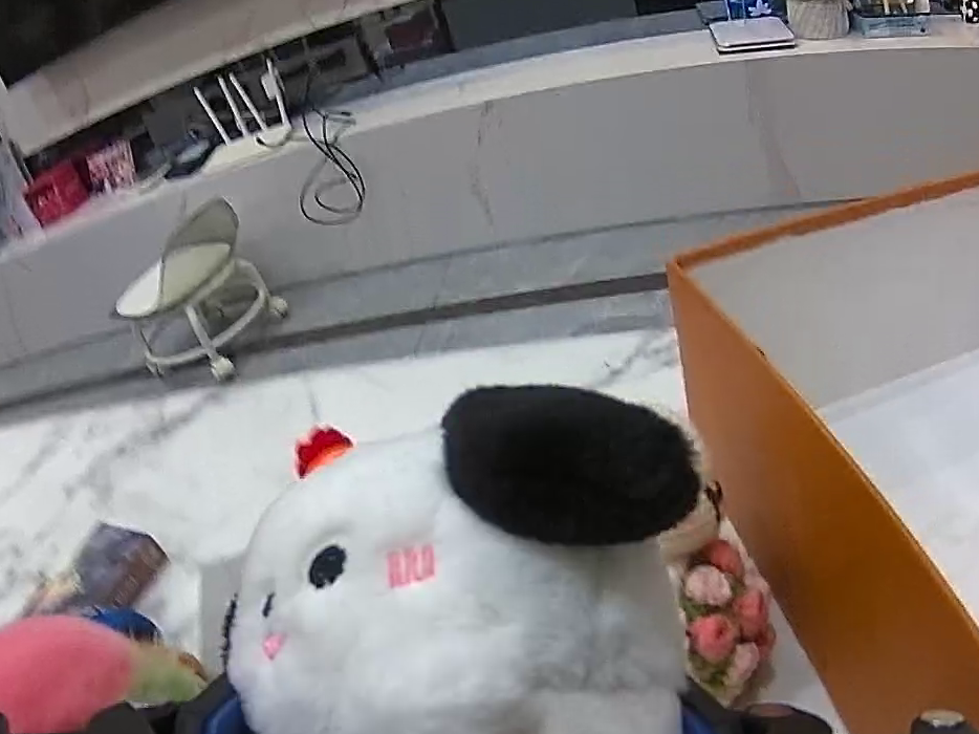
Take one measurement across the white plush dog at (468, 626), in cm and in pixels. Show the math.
Actual span ≈ 6.6 cm
Endpoints: (228, 637), (679, 618)
Span in pixels = √((679 − 228)² + (637 − 618)²) = 451 px
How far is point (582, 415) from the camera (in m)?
0.10
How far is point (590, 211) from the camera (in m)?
1.45
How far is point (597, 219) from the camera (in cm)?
146.1
